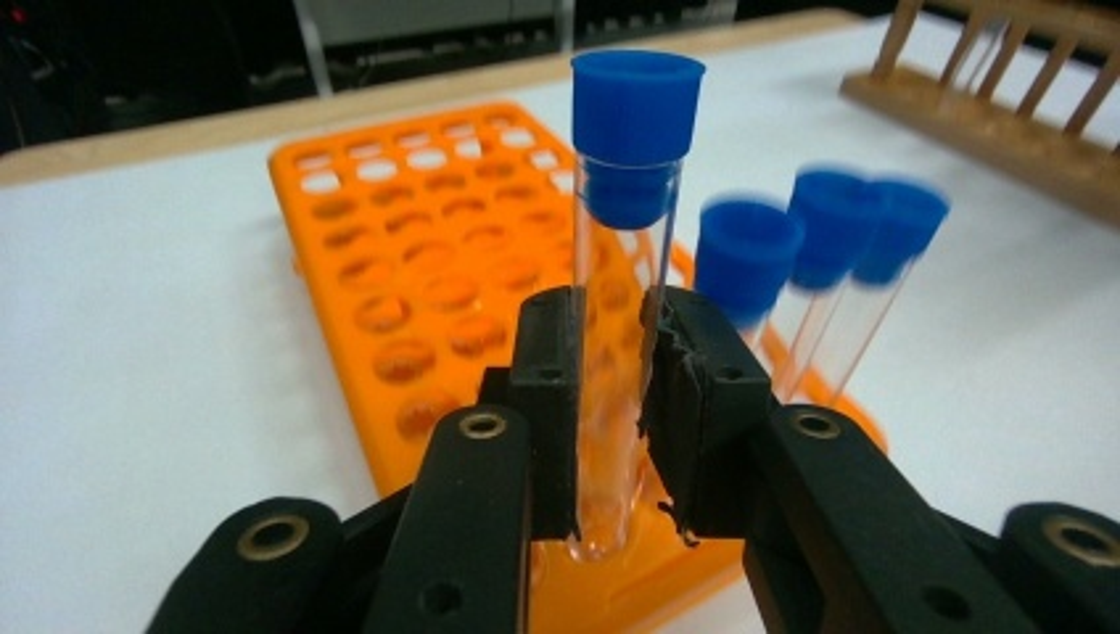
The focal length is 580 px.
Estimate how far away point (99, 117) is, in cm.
157.4
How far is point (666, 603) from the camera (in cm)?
12.5
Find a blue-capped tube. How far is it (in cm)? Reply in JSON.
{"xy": [635, 93], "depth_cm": 5.3}
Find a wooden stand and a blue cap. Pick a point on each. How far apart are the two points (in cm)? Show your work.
Wooden stand: pixel (1044, 151), depth ~ 35.2 cm
Blue cap: pixel (751, 236), depth ~ 9.4 cm
Offset in the image plane ~ 28.3 cm
Depth offset = 35.2 - 9.4 = 25.8 cm
Total distance = sqrt(offset in the image plane**2 + depth offset**2) = sqrt(28.3**2 + 25.8**2) = 38.3 cm
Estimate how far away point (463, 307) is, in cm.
18.6
